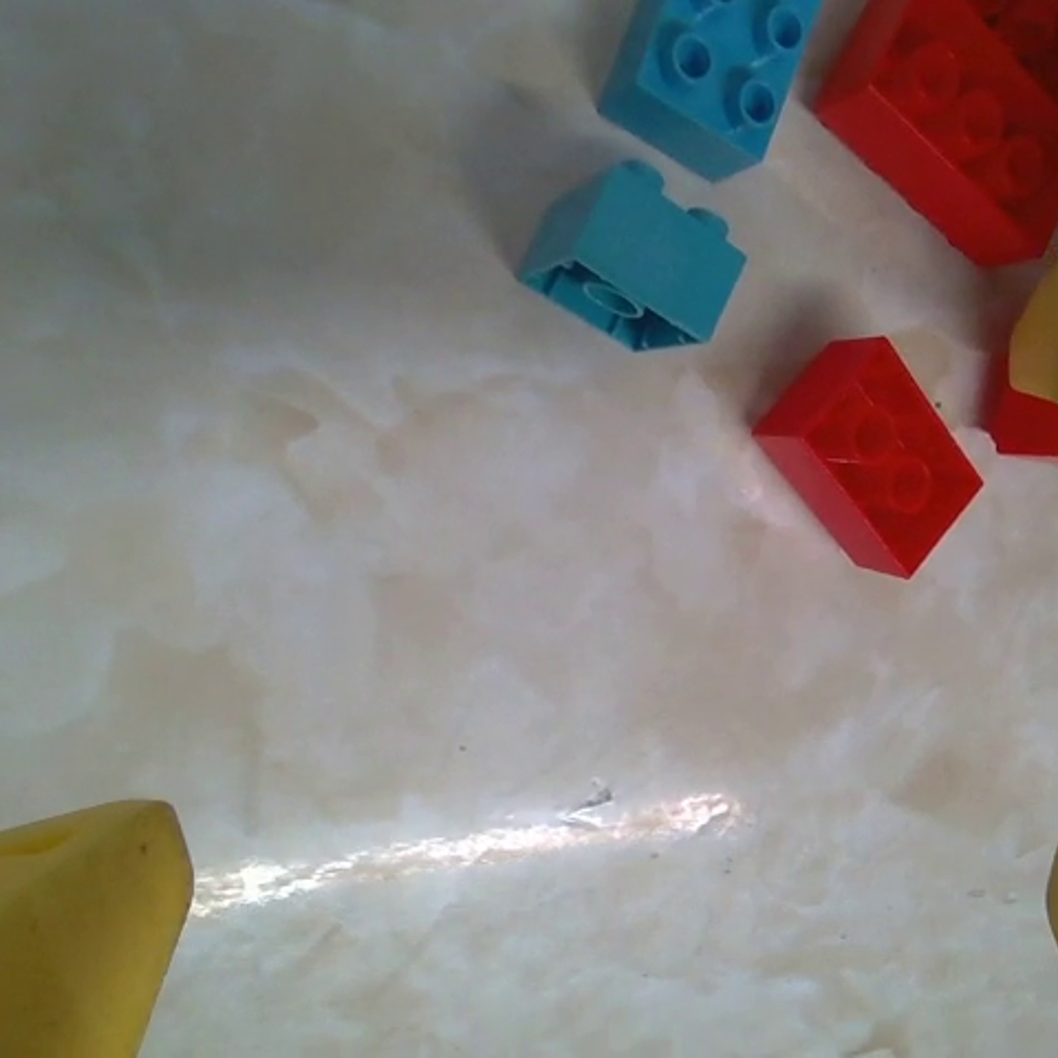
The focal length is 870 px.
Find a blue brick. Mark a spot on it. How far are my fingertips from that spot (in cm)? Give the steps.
Where the fingertips would meet: pixel (621, 852), depth: about 9.4 cm
Blue brick: pixel (704, 71), depth: about 16.7 cm
Forward = object depth - fingertip depth = 16.7 - 9.4 = 7.3 cm
Right of the fingertips: about 1.7 cm
Down from the fingertips: about -12.5 cm
Total distance = sqrt(forward^2 + right^2 + down^2) = sqrt(7.3^2 + 1.7^2 + (-12.5)^2) = 14.6 cm
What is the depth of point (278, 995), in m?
0.179
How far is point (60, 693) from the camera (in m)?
0.156
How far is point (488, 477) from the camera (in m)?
0.183
